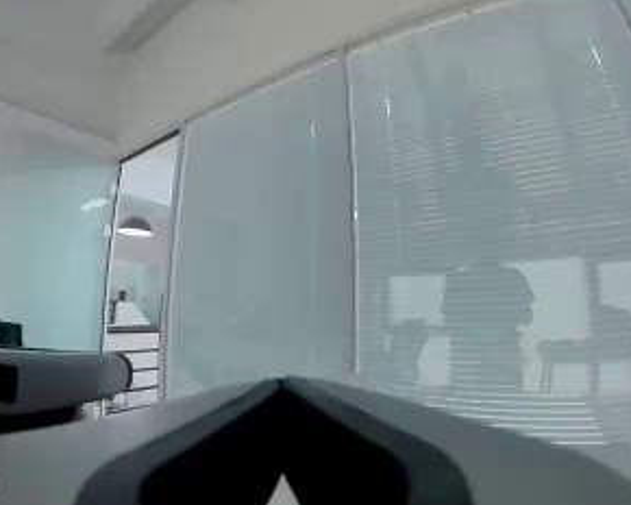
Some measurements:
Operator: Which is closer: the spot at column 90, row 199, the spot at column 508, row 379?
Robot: the spot at column 508, row 379
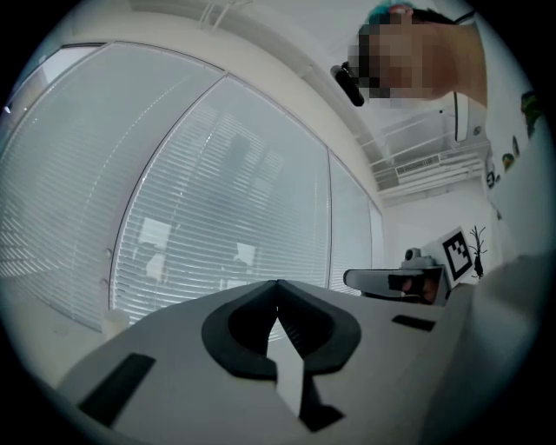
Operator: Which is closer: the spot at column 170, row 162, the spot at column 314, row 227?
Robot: the spot at column 170, row 162
